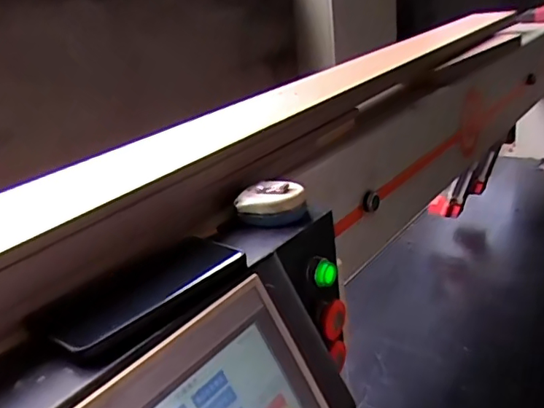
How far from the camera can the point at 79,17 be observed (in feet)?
4.693

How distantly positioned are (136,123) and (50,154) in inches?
9.77

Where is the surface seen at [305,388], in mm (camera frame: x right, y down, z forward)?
(27, 149, 444)

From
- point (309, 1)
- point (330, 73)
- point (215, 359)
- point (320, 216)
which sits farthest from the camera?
point (309, 1)

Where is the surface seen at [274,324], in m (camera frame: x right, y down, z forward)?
(0.002, 0.097, 0.443)

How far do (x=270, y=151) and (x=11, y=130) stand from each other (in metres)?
1.008

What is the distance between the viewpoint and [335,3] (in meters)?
1.676

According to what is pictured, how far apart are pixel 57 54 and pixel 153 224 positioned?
1164 millimetres

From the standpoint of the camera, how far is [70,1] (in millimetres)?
1410

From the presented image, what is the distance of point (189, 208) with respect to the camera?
509 mm

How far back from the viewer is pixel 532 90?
1723mm

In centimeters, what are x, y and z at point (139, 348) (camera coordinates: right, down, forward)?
(-8.9, 9.7, 37.0)

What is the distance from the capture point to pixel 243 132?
36.41 inches

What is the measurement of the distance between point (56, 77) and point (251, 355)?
1.273 meters

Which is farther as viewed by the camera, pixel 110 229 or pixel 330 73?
pixel 330 73

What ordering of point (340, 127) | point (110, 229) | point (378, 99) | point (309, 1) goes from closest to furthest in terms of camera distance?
point (110, 229)
point (340, 127)
point (378, 99)
point (309, 1)

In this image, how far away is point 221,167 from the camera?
55.6 cm

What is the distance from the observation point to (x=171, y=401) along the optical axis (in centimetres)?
36.7

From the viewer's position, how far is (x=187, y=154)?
40.14 inches

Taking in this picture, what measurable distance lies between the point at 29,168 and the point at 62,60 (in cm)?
30.3

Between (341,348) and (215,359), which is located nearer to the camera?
(215,359)

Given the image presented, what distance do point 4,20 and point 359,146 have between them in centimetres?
98.4
